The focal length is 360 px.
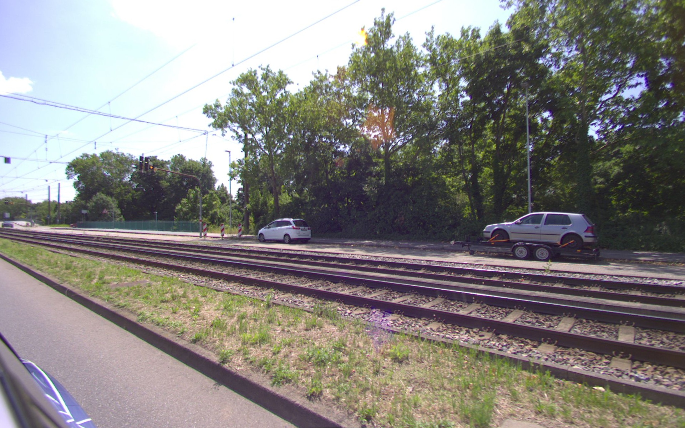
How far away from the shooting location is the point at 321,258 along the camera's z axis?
1281 centimetres

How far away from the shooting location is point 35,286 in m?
7.79

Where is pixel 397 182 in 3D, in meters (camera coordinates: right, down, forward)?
(4.22, -2.10, 24.97)

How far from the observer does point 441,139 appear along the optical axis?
25.6 metres

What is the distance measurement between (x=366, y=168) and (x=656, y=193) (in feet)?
61.4

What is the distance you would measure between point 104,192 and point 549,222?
86.0 metres

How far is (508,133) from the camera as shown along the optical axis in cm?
2573

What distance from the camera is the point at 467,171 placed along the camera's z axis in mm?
25005

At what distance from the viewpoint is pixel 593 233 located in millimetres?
12813

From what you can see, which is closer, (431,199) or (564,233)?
(564,233)

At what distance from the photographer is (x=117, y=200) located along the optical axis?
77267 millimetres

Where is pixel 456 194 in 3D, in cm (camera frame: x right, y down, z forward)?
(951, -140, 2830)

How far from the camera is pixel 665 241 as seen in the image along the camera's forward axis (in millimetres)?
15720

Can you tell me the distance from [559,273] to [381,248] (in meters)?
11.5

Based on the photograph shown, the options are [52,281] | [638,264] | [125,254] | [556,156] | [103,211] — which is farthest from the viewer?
[103,211]

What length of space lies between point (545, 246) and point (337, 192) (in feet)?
55.8

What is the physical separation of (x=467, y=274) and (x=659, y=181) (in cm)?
2076

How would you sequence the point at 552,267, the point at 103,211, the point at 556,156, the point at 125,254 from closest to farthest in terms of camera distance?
the point at 552,267, the point at 125,254, the point at 556,156, the point at 103,211

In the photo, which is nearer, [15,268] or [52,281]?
[52,281]

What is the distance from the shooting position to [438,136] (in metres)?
21.6

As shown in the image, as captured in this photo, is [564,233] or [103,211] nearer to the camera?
[564,233]

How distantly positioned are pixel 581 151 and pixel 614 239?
6529mm

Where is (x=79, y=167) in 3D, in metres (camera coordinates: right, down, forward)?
(-54.41, -9.36, 75.18)
